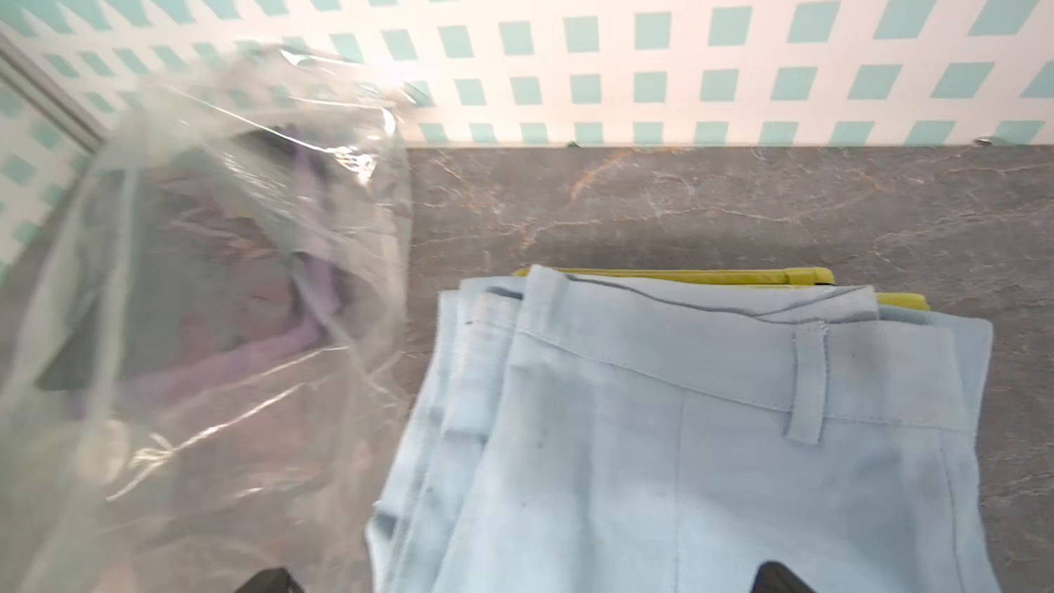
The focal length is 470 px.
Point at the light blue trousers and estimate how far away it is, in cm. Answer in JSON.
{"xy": [654, 435], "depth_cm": 22.4}
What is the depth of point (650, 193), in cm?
44.1
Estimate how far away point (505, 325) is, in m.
0.249
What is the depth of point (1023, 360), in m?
0.318
